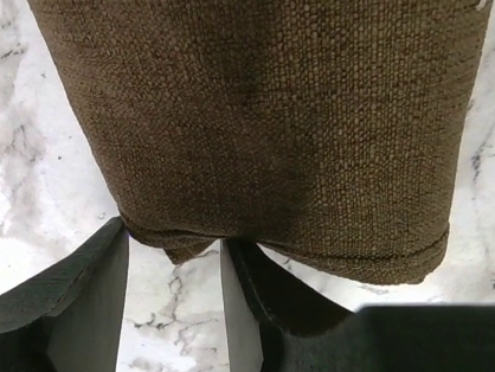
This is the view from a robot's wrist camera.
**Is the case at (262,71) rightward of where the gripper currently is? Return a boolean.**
True

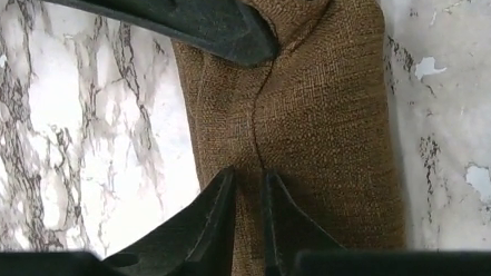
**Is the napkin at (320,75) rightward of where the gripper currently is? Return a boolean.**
True

